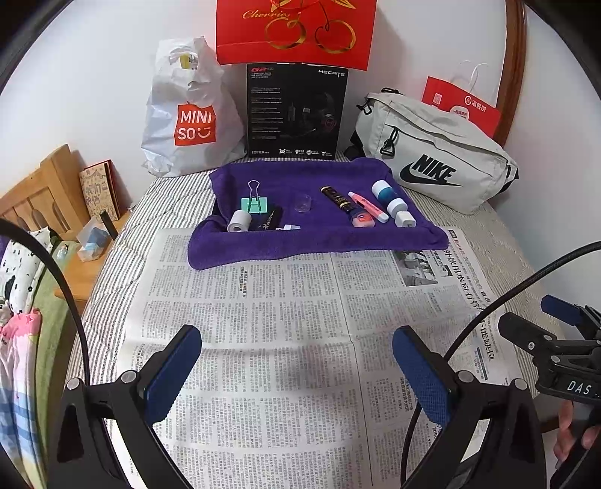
Operator: Where along the depth axis is the black-and-gold tube at [336, 198], counting from the camera? (in m) Leave out the unit.
Robot: 0.386
Operator: Point [130, 183] — depth? (in m) Leave out the unit.
Robot: 0.596
Operator: Along the viewing direction, how far away is the newspaper at [263, 320]? (in m) Leave out the unit.
Robot: 0.249
Operator: Estimate depth: the small white roll at [239, 221]. (in m) Leave out the unit.
Robot: 0.311
Operator: What's the z-distance of the white block at [406, 220] from the camera? (in m) Leave out the unit.
Robot: 0.333
Operator: in the picture how much farther away the pink highlighter at [366, 207] is than the purple towel at [319, 241]
(in m) Leave out the unit.
Robot: 0.074
Operator: What is the distance between the camera and the green binder clip at [254, 203]? (in m) Leave out the unit.
Robot: 0.357
Operator: At what distance from the camera does point [270, 203] appear? (in m) Leave out the unit.
Robot: 0.381
